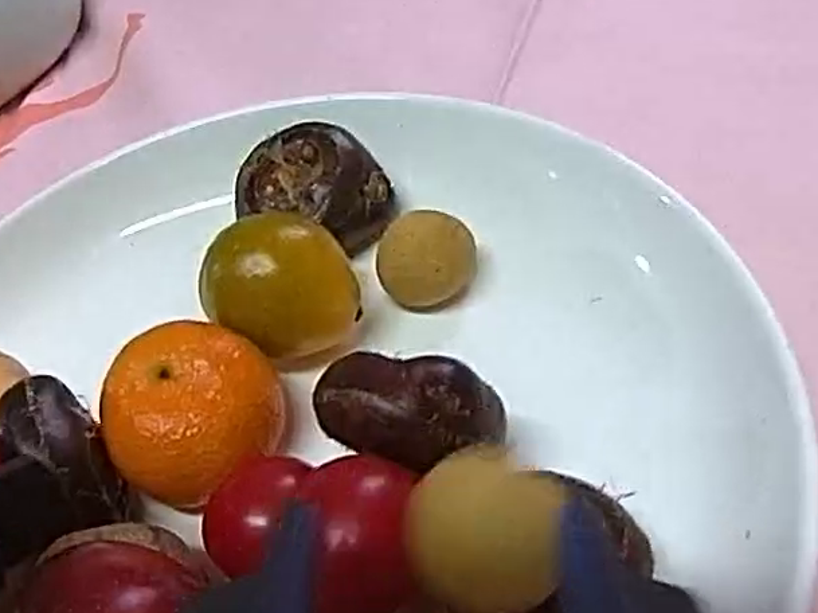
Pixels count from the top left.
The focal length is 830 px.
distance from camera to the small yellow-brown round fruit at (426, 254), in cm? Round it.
22 cm.
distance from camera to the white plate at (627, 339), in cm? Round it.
21 cm.
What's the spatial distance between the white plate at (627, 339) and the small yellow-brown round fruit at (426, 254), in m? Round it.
0.06 m.
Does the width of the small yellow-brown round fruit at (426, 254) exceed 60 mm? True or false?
False.
